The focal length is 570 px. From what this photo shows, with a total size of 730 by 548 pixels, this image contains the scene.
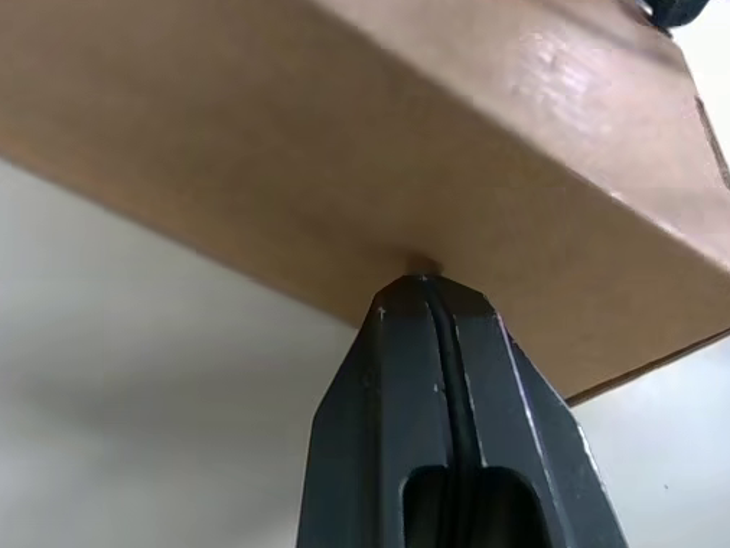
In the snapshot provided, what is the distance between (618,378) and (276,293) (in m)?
0.073

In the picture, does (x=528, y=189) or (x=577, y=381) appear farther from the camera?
(x=577, y=381)

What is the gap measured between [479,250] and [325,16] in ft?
0.141

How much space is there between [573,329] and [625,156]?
0.033 metres

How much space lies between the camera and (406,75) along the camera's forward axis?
0.227ft

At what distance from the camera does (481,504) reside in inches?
2.34

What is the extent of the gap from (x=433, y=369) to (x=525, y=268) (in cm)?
3.4

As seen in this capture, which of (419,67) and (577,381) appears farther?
(577,381)

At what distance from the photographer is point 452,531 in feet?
0.203

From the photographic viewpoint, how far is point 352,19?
0.065 metres

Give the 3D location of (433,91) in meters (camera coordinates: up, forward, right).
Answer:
(0.023, 0.070, 0.009)

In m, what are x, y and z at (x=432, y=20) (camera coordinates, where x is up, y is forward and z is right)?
(0.034, 0.075, 0.009)

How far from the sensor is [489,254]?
9.1 centimetres

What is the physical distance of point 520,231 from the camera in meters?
0.085

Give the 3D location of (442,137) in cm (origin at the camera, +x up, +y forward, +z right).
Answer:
(1.8, 7.5, 1.0)

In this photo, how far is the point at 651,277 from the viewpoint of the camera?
8.8cm

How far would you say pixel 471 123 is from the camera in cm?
7.2

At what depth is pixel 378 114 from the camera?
0.074 meters

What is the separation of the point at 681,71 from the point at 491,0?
74 millimetres

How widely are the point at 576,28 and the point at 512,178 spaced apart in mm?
53

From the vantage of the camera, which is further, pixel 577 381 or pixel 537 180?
pixel 577 381
